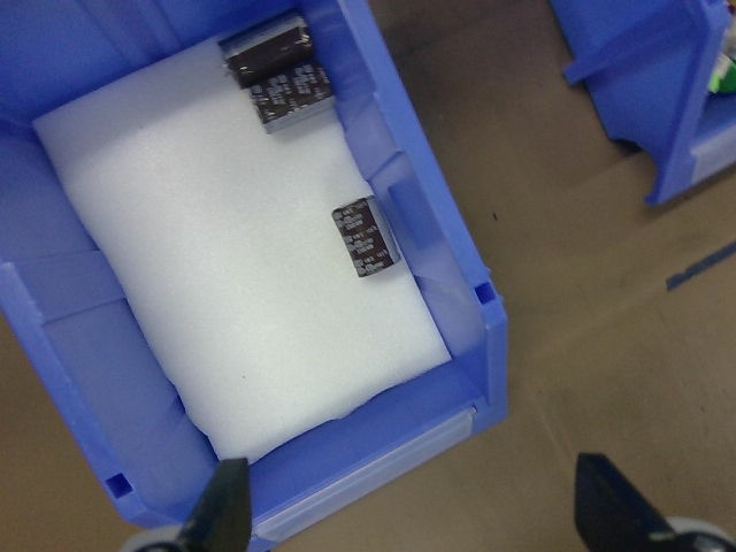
How far from the camera would you say the spot at column 324, row 160 is (meters)?
roughly 0.351 meters
How far from the camera would you say the spot at column 616, row 167 is (meters)?
roughly 0.416 meters
How far from the camera would you say the spot at column 483, row 124 is (meters)?
roughly 0.397 meters
How far from the camera would you say the spot at column 215, row 260 is (meters)?
roughly 0.346 meters
How far from the camera would you say the spot at column 658, row 531 is (meters)?
roughly 0.109 meters
